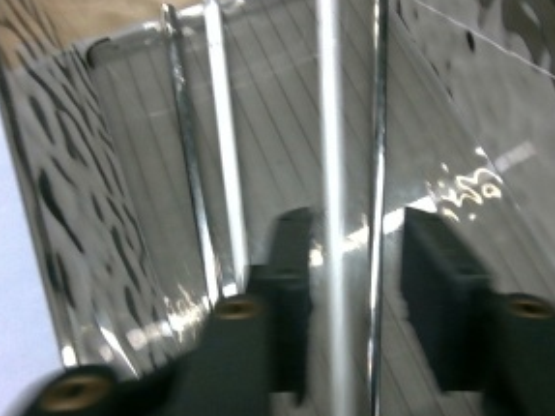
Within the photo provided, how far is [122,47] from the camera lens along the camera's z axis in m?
0.215

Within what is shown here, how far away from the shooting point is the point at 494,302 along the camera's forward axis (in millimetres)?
69

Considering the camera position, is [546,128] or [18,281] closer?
[546,128]

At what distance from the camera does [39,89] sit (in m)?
0.138

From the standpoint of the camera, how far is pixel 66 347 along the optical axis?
0.301 ft

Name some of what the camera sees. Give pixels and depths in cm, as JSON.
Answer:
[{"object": "long steel utensil", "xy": [329, 126], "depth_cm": 18.9}]

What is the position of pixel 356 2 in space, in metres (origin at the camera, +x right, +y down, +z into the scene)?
(0.041, -0.105, 0.212)

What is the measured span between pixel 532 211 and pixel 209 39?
0.168m

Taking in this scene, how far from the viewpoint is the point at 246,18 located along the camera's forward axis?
215 millimetres

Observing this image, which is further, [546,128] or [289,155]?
[289,155]

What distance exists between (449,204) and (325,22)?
11.0 centimetres

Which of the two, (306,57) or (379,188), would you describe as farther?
(306,57)

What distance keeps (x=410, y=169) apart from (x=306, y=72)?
0.224ft

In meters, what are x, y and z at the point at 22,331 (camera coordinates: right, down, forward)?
(-0.097, 0.047, 0.170)

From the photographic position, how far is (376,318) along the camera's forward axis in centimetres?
15.8

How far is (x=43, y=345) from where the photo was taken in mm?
168

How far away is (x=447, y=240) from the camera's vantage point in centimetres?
8.6

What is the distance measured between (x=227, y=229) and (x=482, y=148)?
0.116m
